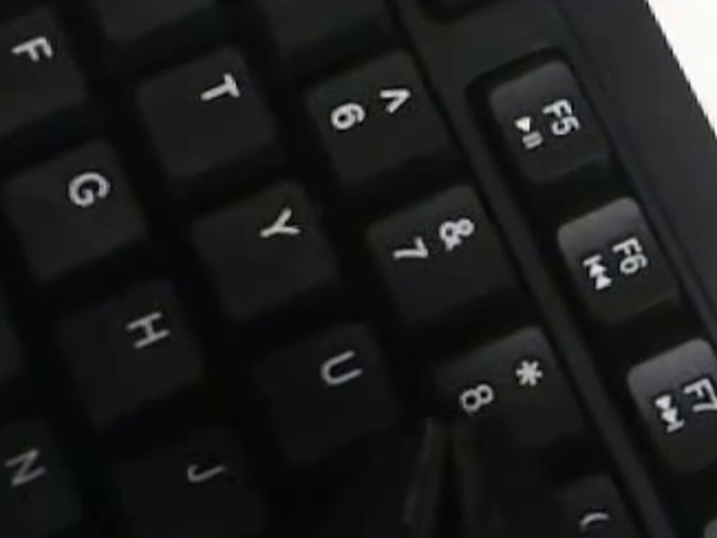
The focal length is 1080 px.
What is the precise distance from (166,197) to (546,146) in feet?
0.150

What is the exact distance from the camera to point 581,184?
0.128 metres

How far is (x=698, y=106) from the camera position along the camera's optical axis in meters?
0.131

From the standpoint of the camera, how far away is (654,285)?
4.90 inches

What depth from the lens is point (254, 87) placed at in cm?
13.2

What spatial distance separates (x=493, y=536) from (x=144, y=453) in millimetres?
52

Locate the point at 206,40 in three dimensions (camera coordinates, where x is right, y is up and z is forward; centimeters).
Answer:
(-1.9, 2.8, 13.5)

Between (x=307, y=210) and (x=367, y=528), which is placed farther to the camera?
(x=307, y=210)

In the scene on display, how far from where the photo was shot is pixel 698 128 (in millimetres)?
131

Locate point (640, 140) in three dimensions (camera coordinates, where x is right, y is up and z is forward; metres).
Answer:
(0.034, 0.016, 0.130)

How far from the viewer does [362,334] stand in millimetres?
126

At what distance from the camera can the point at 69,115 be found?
0.437 ft

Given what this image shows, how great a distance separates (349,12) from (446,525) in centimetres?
6.5

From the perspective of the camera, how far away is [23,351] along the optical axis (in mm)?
129

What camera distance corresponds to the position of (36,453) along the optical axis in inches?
4.98

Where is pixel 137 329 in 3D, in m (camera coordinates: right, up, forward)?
(-0.025, -0.007, 0.128)

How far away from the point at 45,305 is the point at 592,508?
67mm

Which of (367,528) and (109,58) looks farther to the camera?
(109,58)

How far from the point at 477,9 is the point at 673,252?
3.9cm

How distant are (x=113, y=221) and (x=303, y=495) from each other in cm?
3.9
